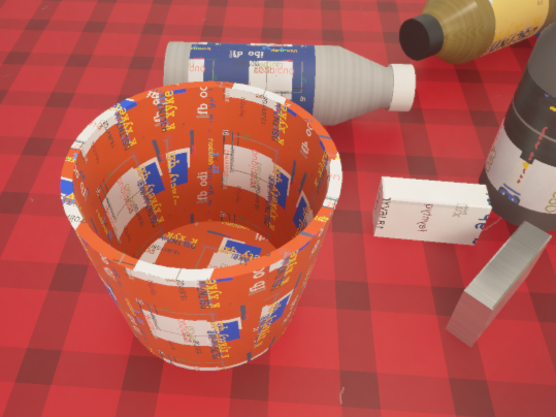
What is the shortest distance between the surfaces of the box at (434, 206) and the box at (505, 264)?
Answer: 0.016 m
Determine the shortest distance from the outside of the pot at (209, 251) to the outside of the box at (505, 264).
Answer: 0.067 m
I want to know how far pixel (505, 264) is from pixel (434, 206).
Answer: 0.046 m
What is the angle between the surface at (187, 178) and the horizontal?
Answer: 82°
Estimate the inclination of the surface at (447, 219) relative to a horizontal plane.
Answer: 90°
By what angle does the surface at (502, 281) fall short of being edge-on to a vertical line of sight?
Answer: 90°
